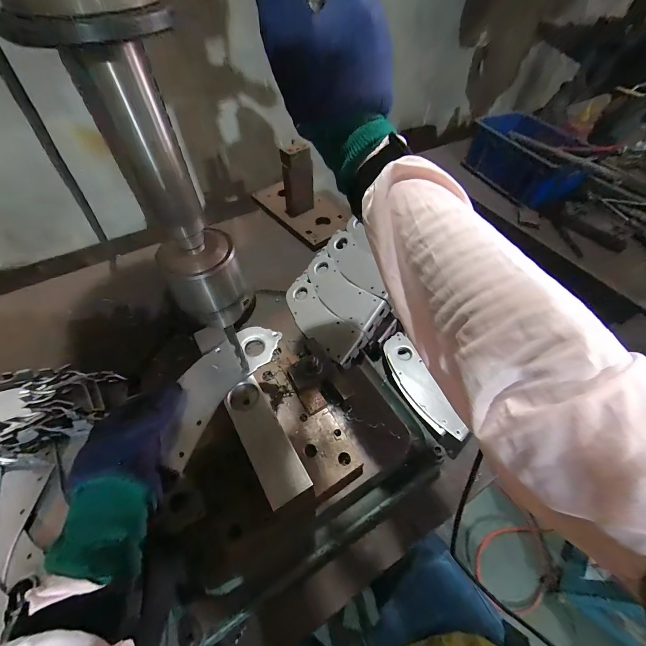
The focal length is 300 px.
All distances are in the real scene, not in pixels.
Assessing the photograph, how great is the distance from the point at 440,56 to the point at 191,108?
99.8 centimetres

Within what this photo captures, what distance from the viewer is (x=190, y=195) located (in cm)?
17.0

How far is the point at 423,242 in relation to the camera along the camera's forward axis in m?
0.215

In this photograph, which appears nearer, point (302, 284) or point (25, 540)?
point (25, 540)

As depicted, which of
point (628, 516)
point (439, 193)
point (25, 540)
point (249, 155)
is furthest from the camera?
point (249, 155)

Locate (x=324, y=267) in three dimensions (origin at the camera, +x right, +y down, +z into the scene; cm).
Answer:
(0.2, -10.2, 56.1)

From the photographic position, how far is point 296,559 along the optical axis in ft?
1.223

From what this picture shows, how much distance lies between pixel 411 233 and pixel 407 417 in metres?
0.317

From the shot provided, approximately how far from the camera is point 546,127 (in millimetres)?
1049

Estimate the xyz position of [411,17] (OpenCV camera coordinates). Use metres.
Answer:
(0.342, -1.179, 1.173)

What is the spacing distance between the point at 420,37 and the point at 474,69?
291mm

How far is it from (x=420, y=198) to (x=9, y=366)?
31.47 inches

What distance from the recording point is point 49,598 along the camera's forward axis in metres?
0.200

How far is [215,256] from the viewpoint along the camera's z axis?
20.2cm

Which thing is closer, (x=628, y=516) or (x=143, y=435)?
(x=628, y=516)

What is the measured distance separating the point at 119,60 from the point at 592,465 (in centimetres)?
27.7

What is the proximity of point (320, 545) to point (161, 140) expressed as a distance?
0.426 m

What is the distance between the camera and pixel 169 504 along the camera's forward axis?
35.1 cm

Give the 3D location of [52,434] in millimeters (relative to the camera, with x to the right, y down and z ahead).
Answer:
(-318, 131, 358)

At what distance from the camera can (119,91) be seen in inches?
4.98

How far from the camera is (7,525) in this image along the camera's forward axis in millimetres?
298

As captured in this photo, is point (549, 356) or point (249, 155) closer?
point (549, 356)

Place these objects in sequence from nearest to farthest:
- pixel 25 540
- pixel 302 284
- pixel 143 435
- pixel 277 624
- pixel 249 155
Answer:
pixel 143 435, pixel 25 540, pixel 277 624, pixel 302 284, pixel 249 155
